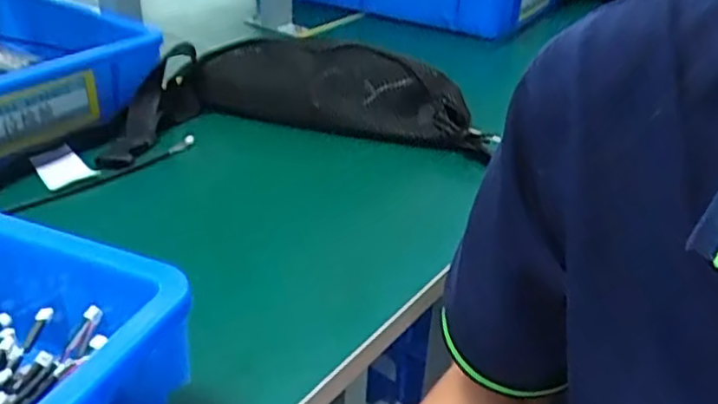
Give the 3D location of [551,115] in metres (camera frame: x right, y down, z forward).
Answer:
(0.084, -0.038, 0.294)

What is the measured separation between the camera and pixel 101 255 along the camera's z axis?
1.099 feet

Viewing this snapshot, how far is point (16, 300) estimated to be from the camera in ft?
1.300

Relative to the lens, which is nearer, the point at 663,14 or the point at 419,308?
the point at 663,14

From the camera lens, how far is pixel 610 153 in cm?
28.0

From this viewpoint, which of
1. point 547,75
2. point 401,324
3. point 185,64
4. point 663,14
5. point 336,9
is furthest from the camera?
point 336,9

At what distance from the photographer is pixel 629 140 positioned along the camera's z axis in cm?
27.6

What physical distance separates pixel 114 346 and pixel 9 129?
0.380 m

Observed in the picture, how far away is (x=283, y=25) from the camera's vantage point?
2.870ft

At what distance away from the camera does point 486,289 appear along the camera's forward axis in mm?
350

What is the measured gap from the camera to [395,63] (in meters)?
0.624

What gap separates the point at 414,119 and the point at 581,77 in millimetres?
320

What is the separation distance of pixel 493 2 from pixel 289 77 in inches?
13.50

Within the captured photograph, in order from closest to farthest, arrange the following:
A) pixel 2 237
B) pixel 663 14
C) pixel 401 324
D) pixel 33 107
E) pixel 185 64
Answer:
pixel 663 14, pixel 2 237, pixel 401 324, pixel 33 107, pixel 185 64

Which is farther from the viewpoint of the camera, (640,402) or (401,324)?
(401,324)

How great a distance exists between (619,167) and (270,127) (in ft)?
1.310

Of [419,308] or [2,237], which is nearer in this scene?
[2,237]

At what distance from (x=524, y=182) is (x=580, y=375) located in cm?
9.1

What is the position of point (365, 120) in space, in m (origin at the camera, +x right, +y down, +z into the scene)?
(0.006, -0.075, 0.617)

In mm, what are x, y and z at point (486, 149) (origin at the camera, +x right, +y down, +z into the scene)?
(109, -45, 578)

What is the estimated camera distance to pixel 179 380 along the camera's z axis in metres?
0.332

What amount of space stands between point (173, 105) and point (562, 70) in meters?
0.447

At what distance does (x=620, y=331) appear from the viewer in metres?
0.285
